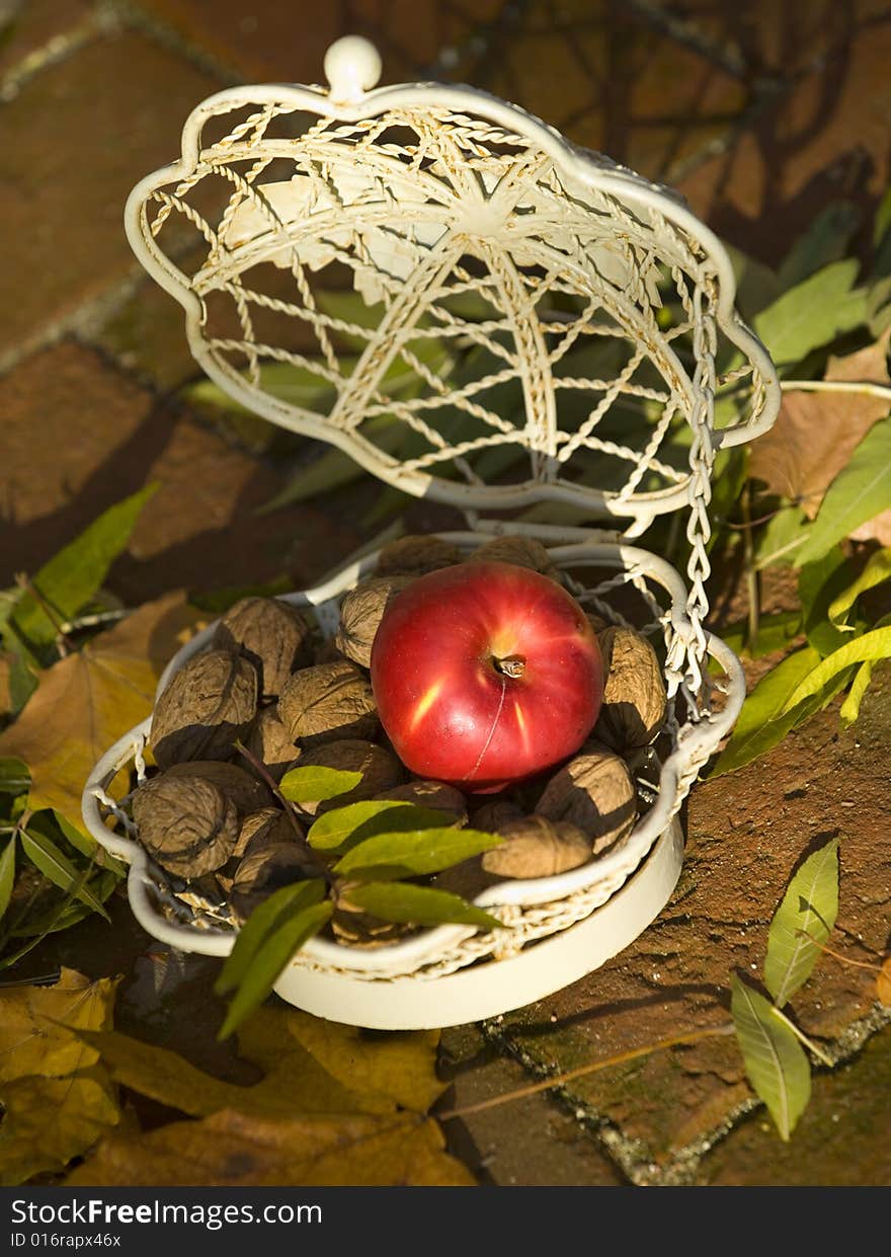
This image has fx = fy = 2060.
Looking through the camera, the brown dry leaf located at <279, 1156> is about 55.8 cm away.
The walnut located at <630, 690> is at a depth of 60.4 cm.
Seen from the camera, the red apple lies at a depth of 58.1 cm.
